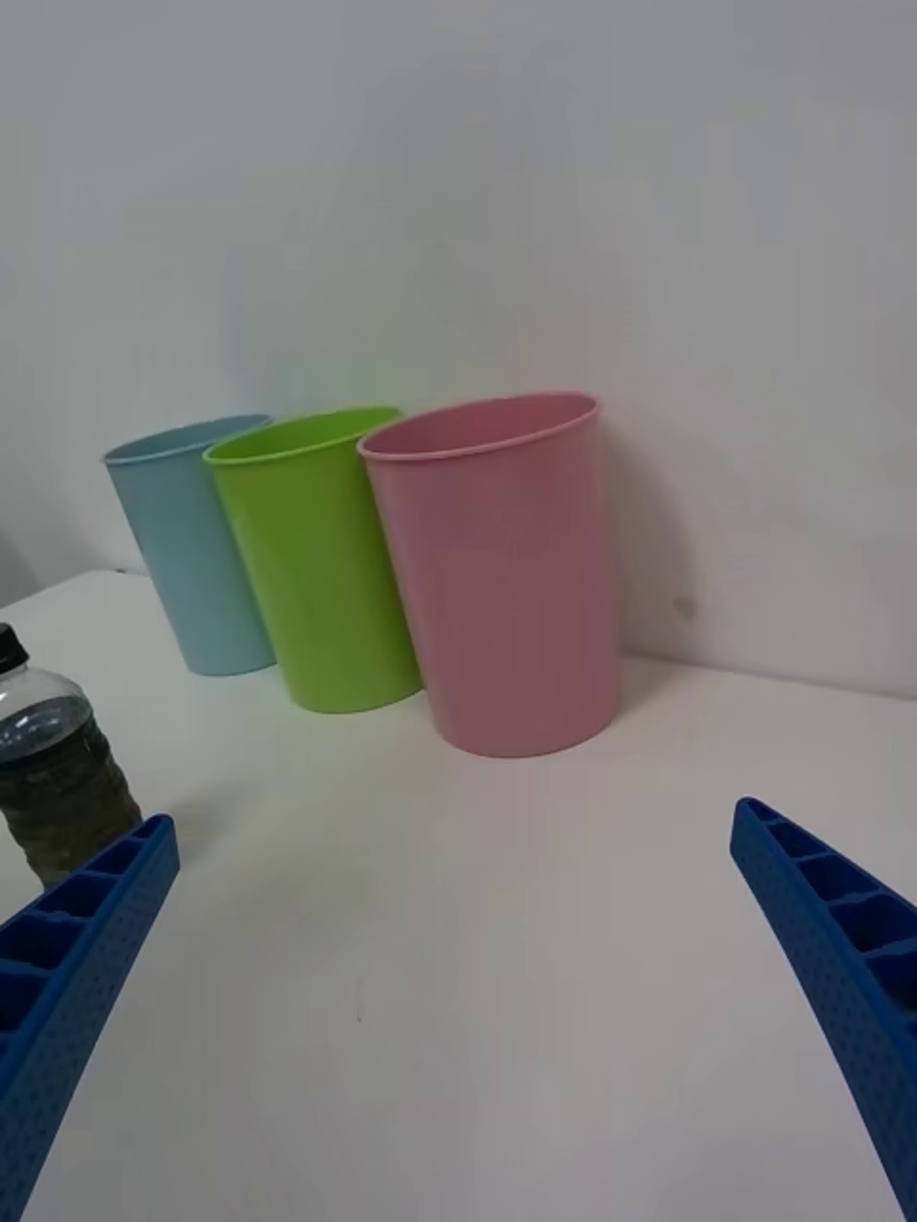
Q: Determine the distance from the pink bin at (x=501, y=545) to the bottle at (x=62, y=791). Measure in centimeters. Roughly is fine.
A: 29
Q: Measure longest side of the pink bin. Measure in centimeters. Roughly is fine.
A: 27
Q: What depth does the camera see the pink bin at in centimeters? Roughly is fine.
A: 45
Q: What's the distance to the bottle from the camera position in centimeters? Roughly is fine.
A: 43
